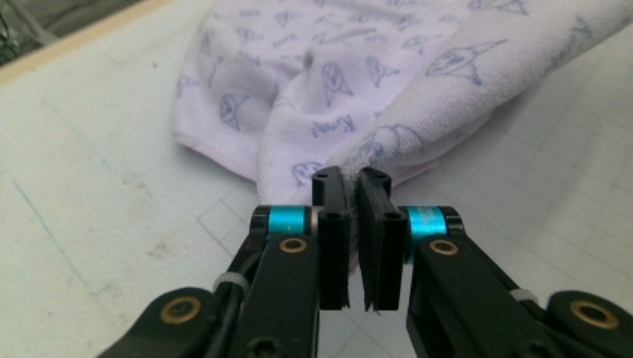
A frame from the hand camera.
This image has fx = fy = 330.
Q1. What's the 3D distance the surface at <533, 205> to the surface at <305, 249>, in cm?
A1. 19.2 cm

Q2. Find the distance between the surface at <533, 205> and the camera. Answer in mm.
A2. 203 mm

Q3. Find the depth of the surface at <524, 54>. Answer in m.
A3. 0.142 m

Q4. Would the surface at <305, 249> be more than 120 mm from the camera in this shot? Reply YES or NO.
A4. NO

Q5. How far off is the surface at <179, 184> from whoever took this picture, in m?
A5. 0.227 m

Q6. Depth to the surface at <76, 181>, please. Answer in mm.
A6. 234 mm

